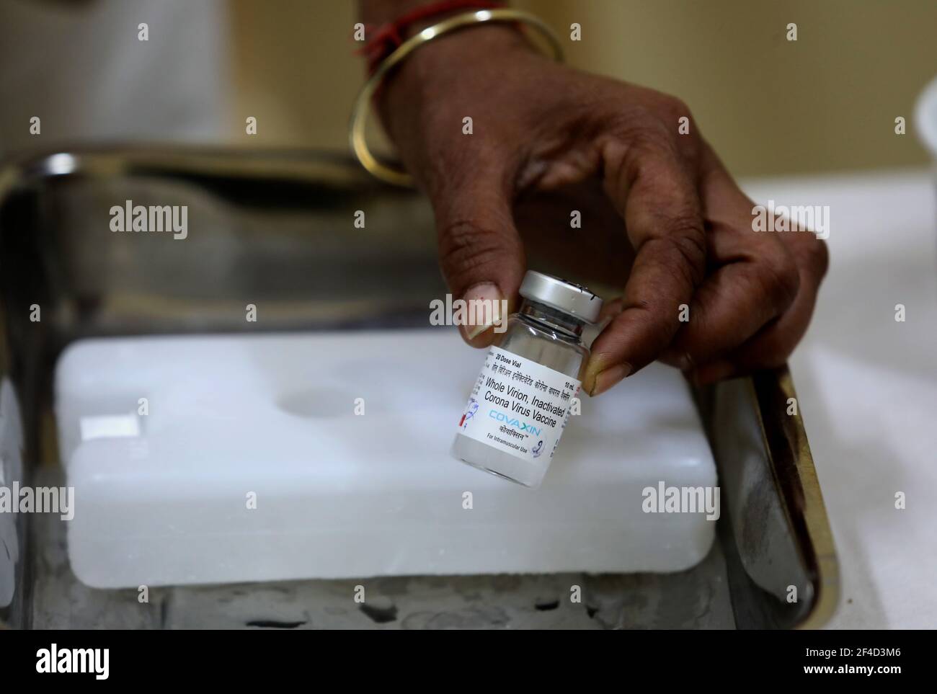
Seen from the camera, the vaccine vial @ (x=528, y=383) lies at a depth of 34.2 cm.
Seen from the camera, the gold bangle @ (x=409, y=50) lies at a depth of 43.2 cm.
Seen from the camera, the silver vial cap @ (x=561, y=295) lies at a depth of 34.1 cm.
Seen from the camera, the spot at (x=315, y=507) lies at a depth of 37.9 cm.
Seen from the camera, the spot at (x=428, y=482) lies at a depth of 37.9 cm.
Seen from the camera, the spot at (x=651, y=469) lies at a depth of 38.5 cm.
